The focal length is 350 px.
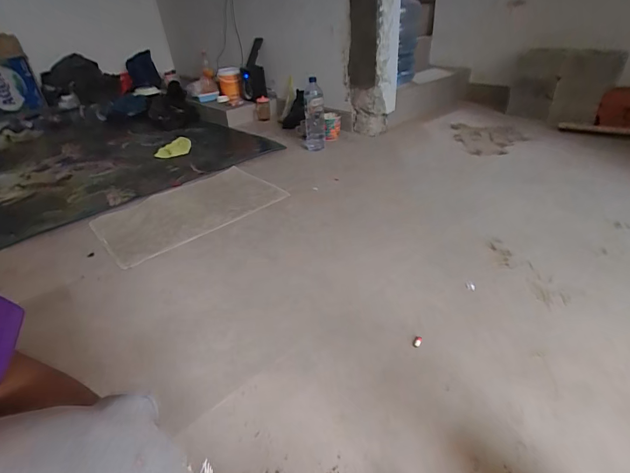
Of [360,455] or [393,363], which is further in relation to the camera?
[393,363]

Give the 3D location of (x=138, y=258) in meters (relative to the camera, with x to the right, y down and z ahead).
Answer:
(-0.506, 0.064, 1.018)

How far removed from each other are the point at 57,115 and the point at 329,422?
2601 millimetres

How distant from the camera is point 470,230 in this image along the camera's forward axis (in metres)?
0.961

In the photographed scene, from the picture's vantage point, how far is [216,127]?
216.2 cm

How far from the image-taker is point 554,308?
74.1 cm

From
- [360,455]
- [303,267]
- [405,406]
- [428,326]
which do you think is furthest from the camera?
[303,267]

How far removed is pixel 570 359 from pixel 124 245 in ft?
3.849

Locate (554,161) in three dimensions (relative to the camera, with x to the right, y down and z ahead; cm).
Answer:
(86.2, -27.1, 127.8)

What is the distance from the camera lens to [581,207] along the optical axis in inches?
41.18

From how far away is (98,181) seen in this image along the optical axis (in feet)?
5.130

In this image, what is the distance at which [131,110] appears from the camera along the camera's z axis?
7.743ft

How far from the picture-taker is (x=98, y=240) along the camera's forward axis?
111.7 cm

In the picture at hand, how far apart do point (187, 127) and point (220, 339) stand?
1.656 meters

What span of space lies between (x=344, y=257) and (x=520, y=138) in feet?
3.717

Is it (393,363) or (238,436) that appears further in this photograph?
(393,363)

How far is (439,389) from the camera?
0.606m

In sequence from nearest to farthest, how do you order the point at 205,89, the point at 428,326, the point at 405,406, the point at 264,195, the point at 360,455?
the point at 360,455 → the point at 405,406 → the point at 428,326 → the point at 264,195 → the point at 205,89

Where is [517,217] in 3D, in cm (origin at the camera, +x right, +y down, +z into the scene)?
(57.6, -5.4, 101.1)

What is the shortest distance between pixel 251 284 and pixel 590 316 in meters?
0.732

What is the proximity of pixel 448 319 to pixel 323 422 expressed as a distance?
0.338 metres

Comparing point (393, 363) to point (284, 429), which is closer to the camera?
point (284, 429)

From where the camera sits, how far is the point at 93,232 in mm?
1154
